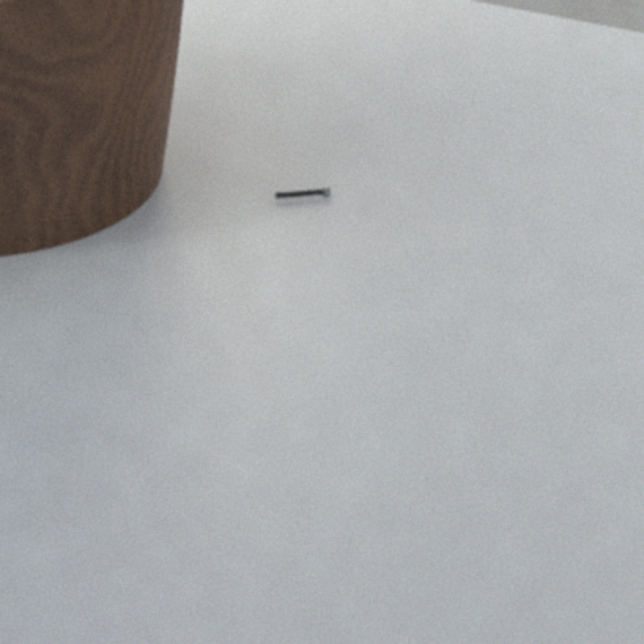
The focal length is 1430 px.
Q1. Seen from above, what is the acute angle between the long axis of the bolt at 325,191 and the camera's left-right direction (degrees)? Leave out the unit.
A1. 13

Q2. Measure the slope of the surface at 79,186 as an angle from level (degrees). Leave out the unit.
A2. 81

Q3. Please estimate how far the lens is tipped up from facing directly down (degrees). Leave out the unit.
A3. 57

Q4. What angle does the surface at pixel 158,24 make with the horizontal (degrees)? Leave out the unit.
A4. 84

